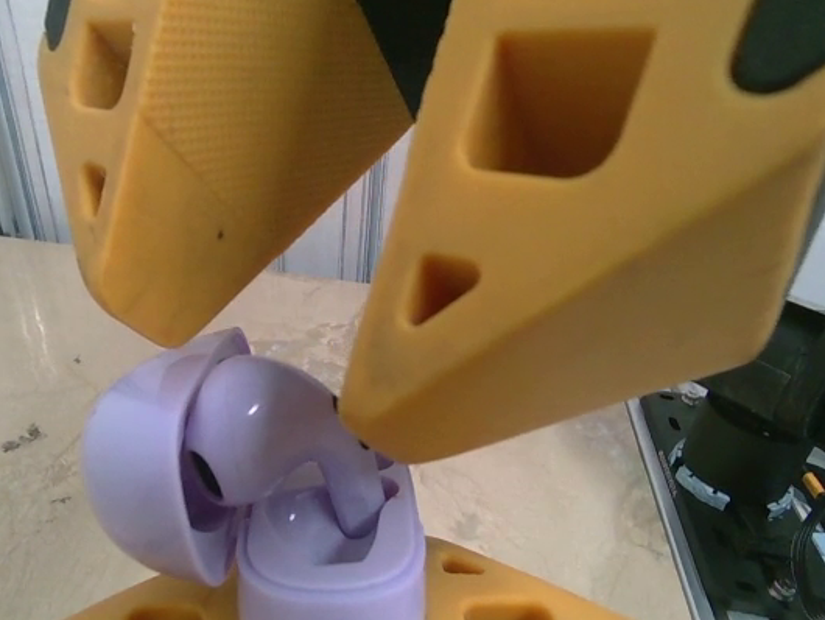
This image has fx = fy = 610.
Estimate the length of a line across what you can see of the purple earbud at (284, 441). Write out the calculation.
Real span ≈ 2.2 cm
Edge pixels: (189, 417), (378, 465)
Span in pixels = √((378 - 189)² + (465 - 417)²) = 195 px
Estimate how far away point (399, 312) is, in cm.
4.6
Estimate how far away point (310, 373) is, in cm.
51.2
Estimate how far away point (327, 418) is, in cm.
6.4
